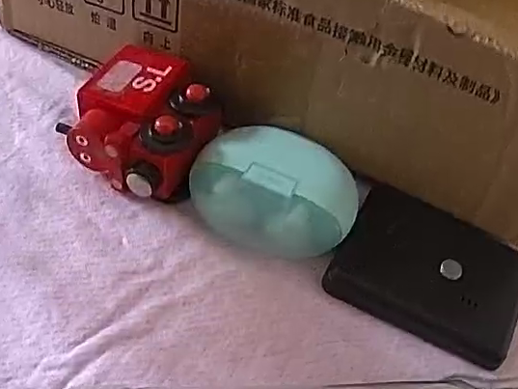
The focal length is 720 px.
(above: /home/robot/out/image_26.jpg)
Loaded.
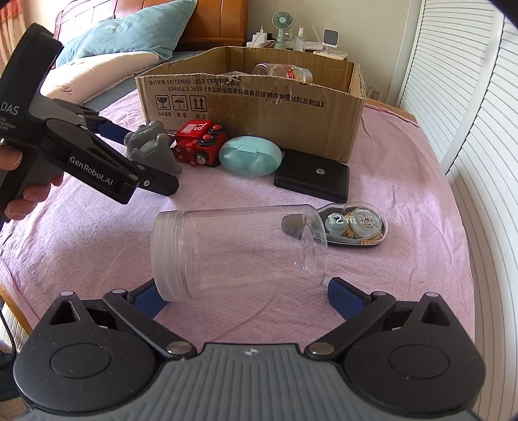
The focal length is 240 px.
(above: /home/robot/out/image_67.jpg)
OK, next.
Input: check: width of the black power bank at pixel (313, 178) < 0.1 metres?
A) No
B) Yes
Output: B
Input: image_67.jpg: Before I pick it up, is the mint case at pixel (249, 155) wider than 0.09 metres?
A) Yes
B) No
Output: B
